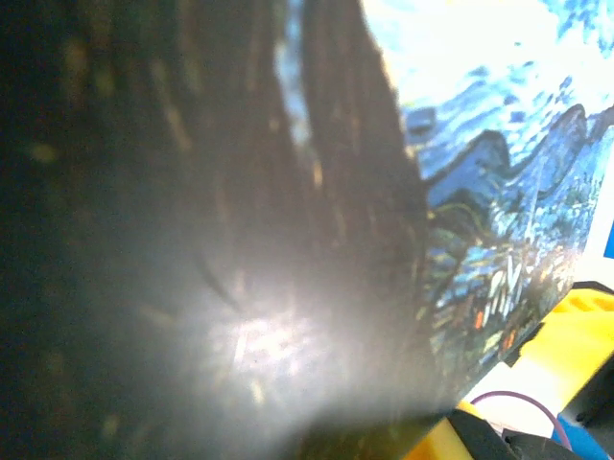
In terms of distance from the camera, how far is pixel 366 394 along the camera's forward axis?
5.0 cm

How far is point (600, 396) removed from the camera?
15.9cm

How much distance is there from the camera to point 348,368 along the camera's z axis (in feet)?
0.155

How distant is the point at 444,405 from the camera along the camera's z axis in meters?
0.063

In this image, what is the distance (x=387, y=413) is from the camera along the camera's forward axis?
0.174 ft

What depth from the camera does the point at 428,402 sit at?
60 millimetres

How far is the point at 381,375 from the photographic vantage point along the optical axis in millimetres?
51
